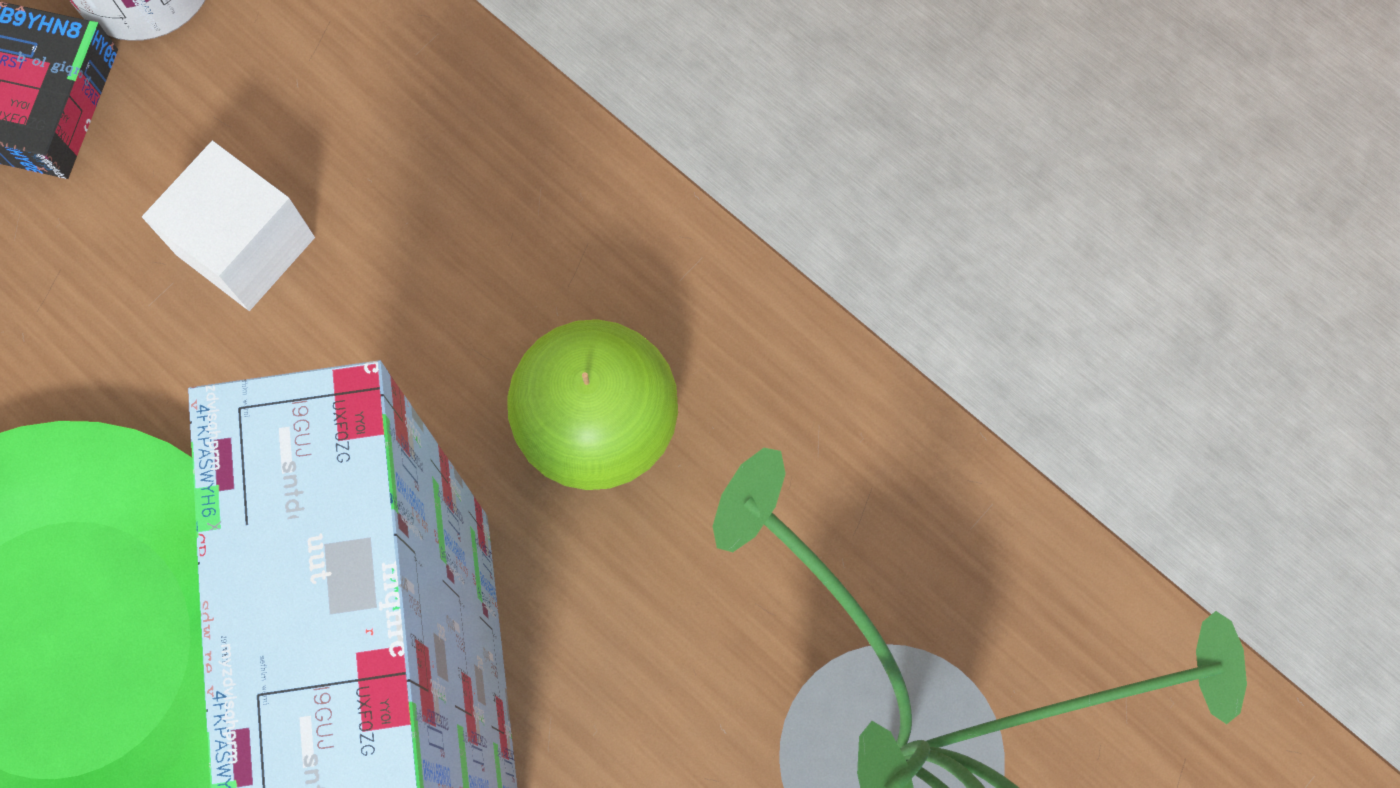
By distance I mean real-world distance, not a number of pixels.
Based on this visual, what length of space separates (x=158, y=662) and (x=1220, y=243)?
1.176m

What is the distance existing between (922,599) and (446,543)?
24.1cm

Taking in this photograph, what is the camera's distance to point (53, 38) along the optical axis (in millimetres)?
778

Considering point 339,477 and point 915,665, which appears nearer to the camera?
point 339,477

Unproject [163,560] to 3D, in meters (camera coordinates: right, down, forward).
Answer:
(-0.250, 0.077, 0.728)

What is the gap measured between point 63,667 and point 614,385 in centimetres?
28.6

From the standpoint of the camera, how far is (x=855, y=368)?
2.476ft

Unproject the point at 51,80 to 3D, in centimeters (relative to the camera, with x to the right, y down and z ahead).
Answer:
(-32.0, -15.5, 77.2)

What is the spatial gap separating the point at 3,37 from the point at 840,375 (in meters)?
0.448

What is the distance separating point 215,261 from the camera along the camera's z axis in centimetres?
72.2

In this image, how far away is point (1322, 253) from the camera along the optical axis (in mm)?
1559

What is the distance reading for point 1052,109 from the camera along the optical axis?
63.28 inches

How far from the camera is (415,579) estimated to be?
1.677 ft

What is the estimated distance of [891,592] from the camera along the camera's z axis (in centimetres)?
72.4

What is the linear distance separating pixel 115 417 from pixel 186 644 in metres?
0.119

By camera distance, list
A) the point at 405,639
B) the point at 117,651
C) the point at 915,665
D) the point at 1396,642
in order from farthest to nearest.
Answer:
the point at 1396,642 > the point at 117,651 > the point at 915,665 > the point at 405,639

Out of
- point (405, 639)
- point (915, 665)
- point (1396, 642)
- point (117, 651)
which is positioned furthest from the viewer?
point (1396, 642)

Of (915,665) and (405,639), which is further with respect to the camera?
(915,665)

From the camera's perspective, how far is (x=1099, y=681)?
0.711m

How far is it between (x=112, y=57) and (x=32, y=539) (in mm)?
252

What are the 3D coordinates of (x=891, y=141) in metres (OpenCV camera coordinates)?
(0.196, -0.258, 1.599)

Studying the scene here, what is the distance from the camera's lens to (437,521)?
0.577 meters

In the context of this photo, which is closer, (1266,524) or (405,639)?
(405,639)
